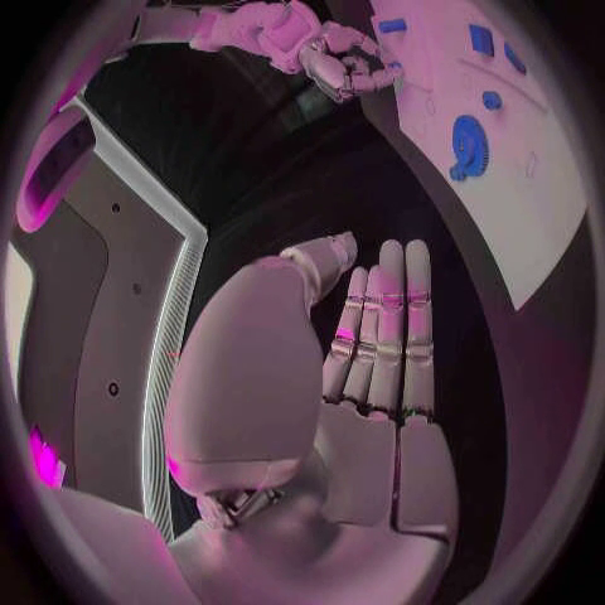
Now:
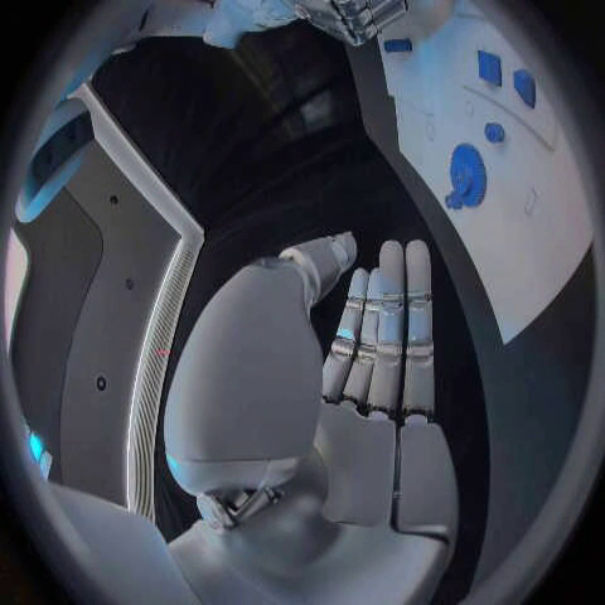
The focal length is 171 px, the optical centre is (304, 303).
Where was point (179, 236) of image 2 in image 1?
[183, 237]
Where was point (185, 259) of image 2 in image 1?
[190, 259]
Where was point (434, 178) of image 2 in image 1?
[436, 152]
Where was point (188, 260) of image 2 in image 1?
[193, 261]
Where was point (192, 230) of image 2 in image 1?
[195, 230]
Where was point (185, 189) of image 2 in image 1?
[186, 191]
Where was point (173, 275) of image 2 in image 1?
[179, 277]
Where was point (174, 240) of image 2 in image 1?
[178, 241]
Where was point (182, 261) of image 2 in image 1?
[187, 263]
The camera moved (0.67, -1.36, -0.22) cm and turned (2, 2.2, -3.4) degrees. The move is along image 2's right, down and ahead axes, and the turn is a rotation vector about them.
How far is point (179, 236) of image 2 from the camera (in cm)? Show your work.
Match in image 1: (183, 237)
Lens distortion: too large to triangulate
Estimated depth: about 145.5 cm
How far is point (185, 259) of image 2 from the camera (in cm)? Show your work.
Match in image 1: (190, 259)
Lens distortion: too large to triangulate
Estimated depth: about 151.8 cm
